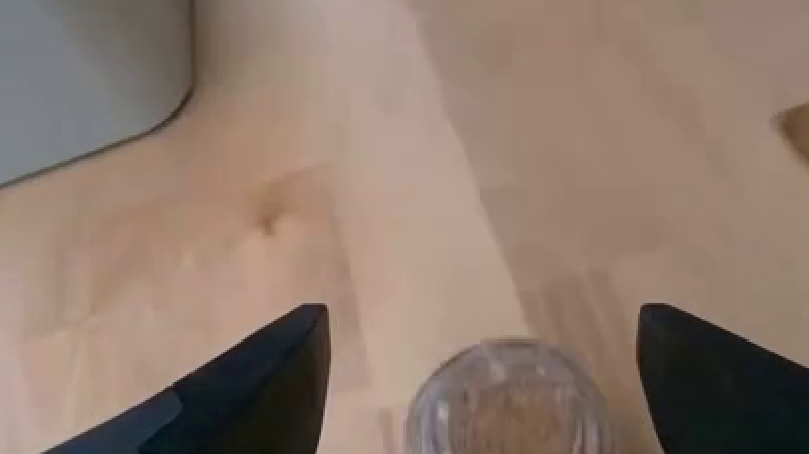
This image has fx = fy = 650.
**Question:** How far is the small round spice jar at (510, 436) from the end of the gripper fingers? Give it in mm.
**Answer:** 19

